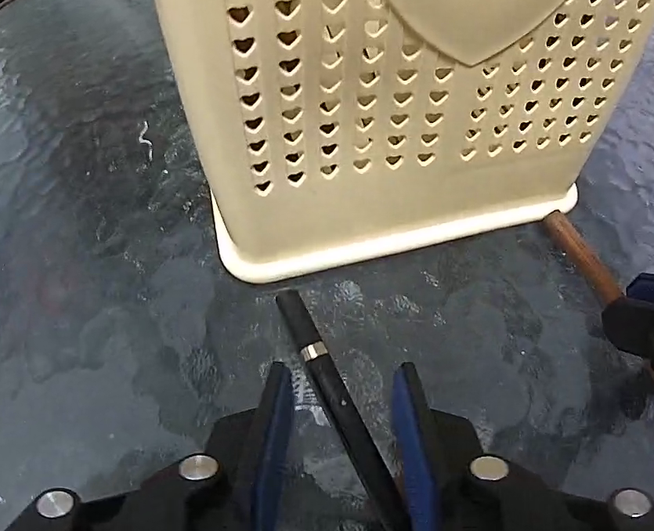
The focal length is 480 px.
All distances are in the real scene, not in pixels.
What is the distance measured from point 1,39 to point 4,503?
32.5 centimetres

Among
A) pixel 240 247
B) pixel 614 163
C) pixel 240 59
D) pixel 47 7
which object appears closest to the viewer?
pixel 240 59

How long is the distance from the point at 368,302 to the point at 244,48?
8.6cm

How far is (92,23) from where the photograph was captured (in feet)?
0.883

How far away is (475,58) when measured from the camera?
0.098m

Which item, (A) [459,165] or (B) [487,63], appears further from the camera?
(A) [459,165]

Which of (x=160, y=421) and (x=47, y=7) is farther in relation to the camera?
(x=47, y=7)

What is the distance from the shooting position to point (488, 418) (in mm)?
126

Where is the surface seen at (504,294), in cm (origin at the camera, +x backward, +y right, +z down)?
(-14.8, 5.7, 0.9)

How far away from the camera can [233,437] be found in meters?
0.092

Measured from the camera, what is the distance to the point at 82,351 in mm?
138

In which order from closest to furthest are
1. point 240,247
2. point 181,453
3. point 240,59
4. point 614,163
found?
point 240,59 < point 181,453 < point 240,247 < point 614,163

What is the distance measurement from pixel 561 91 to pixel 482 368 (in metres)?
0.082

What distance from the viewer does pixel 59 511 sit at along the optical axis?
6.4 cm

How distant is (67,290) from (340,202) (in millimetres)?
99

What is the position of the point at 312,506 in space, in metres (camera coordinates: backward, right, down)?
(-0.113, -0.004, 0.062)

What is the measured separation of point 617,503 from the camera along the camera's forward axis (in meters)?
0.063

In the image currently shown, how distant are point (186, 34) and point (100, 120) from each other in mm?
150

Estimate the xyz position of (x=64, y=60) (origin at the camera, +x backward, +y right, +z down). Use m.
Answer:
(-0.241, -0.159, -0.122)

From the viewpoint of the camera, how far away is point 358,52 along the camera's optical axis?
9.2 cm

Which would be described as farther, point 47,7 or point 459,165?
point 47,7

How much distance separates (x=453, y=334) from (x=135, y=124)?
162mm

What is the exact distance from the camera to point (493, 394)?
0.425 ft
